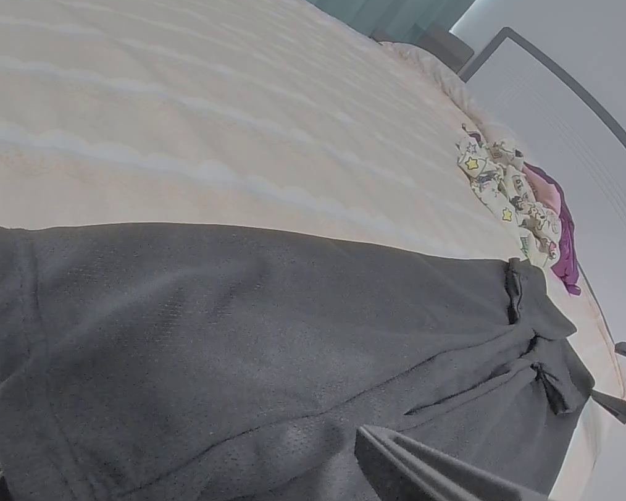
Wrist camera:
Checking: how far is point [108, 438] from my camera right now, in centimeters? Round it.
6 centimeters
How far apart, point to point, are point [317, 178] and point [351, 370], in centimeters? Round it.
15 centimeters
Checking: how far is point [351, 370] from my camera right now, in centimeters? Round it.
14 centimeters
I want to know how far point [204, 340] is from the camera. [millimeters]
105 millimeters
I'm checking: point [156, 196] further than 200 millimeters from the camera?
no
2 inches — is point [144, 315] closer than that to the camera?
no
